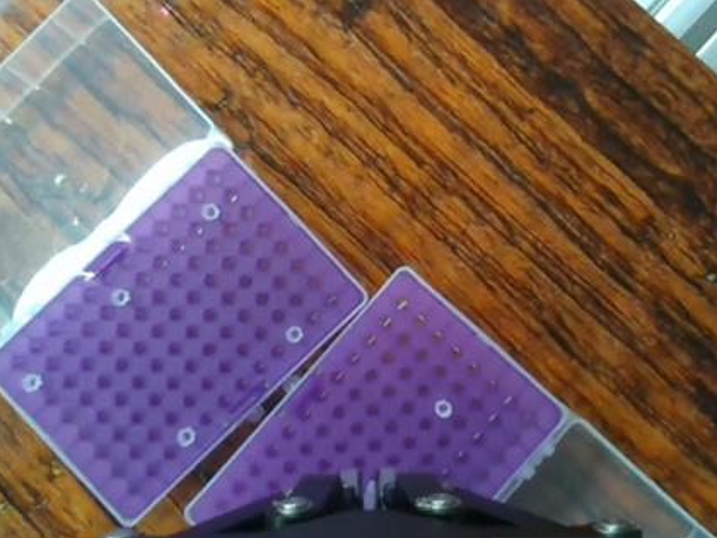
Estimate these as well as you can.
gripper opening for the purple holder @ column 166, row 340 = 79mm.
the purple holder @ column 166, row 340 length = 122mm.
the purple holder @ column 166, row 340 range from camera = 284mm.
